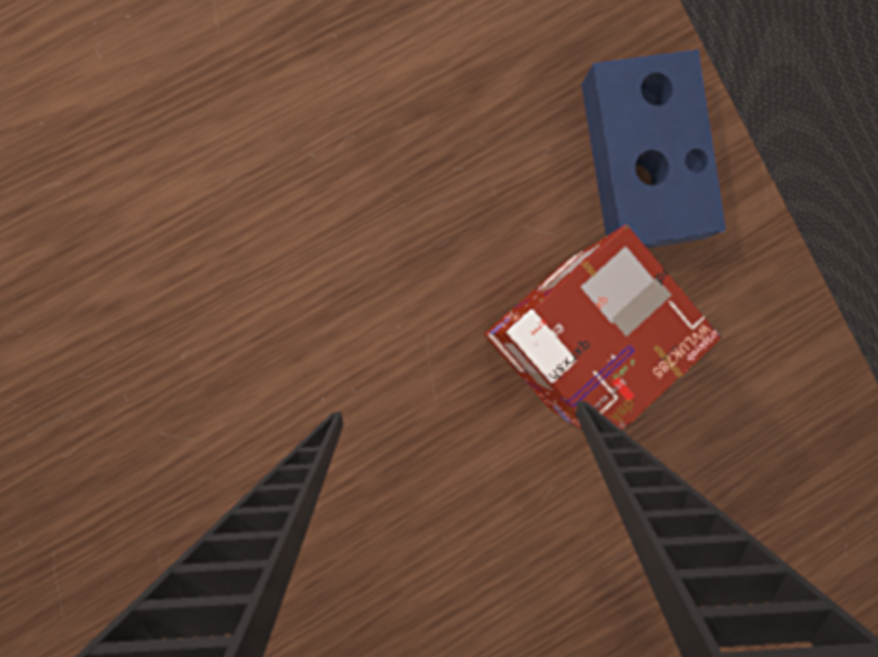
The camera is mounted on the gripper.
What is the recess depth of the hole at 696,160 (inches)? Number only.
0.3
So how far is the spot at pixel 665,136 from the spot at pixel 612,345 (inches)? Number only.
6.6
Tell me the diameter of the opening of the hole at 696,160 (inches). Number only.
0.6
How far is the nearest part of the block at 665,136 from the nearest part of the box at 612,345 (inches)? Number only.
1.1
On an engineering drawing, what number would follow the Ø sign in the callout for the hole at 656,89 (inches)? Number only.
0.9
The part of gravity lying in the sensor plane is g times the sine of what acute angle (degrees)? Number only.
2
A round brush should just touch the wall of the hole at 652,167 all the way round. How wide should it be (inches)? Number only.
0.9
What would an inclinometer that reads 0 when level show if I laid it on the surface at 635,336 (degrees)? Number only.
0
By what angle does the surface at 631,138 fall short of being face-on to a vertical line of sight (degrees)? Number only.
0
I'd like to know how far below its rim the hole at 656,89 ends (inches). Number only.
0.7
